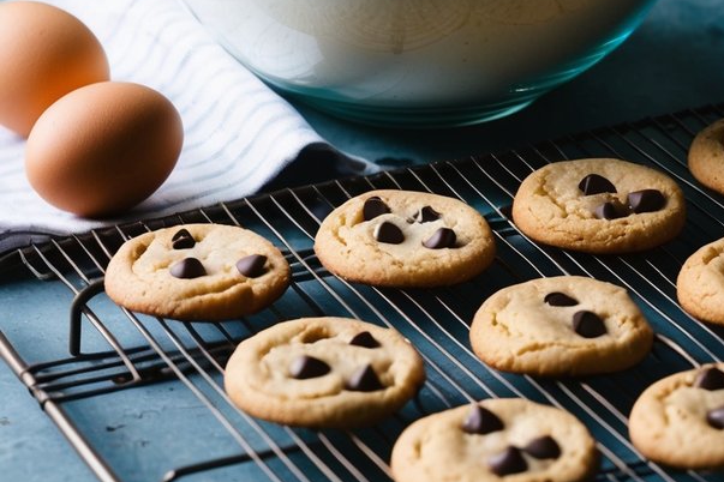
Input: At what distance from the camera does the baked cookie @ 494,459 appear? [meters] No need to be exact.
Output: 0.70 m from the camera.
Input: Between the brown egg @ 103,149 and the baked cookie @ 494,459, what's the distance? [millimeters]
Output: roughly 207 mm
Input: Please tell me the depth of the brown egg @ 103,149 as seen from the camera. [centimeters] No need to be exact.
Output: It's 84 cm away.
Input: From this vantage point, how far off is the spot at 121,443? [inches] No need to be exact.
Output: Close to 29 in.
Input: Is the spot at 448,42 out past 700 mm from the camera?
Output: yes
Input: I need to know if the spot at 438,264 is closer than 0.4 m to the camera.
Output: no
